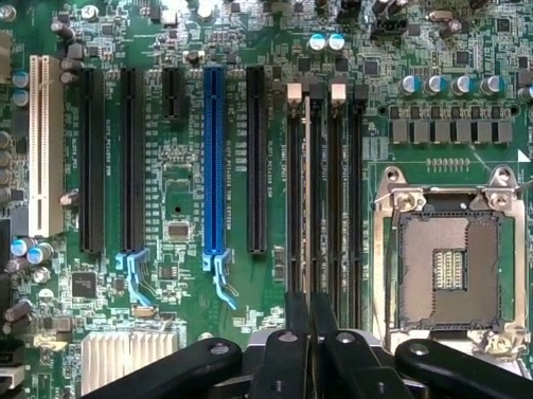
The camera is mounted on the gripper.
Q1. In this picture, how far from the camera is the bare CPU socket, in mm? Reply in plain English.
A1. 206 millimeters, roughly.

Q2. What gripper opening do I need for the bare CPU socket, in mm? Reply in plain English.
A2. Maybe 48 millimeters.

